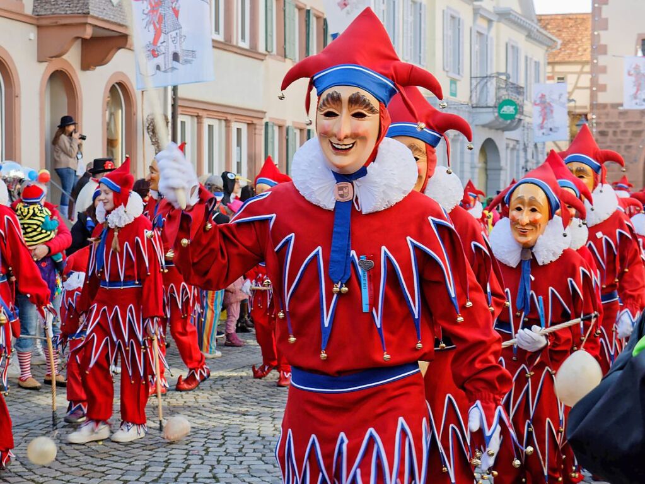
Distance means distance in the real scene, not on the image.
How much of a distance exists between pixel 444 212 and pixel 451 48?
34147mm

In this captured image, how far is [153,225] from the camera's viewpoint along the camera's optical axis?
9.58 metres

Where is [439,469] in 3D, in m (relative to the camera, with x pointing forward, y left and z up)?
(4.75, -0.49, -0.96)

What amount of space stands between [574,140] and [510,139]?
34780 mm

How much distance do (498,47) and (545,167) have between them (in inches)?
1468

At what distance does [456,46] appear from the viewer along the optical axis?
3828 cm

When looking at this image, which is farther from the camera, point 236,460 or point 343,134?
point 236,460

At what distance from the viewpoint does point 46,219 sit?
10.4 m

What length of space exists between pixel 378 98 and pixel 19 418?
5700mm

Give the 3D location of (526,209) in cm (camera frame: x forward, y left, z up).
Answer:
(673, -122, 19)

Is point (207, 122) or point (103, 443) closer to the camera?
point (103, 443)

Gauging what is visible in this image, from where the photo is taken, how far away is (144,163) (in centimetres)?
1963

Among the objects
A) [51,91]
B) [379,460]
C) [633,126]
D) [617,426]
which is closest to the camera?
[617,426]

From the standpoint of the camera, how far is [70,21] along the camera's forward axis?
17.0 metres

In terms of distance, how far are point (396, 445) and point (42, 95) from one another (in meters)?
14.2

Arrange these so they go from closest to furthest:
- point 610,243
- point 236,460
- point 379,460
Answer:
point 379,460 → point 236,460 → point 610,243

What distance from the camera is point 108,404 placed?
8180 mm

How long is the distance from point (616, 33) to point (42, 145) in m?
31.0

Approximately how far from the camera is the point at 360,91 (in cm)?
420

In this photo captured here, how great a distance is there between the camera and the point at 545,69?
5122cm

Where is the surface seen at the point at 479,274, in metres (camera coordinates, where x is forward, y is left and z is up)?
(5.49, -0.77, -0.16)

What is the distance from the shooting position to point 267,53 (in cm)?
2497

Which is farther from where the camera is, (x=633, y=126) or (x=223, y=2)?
(x=633, y=126)
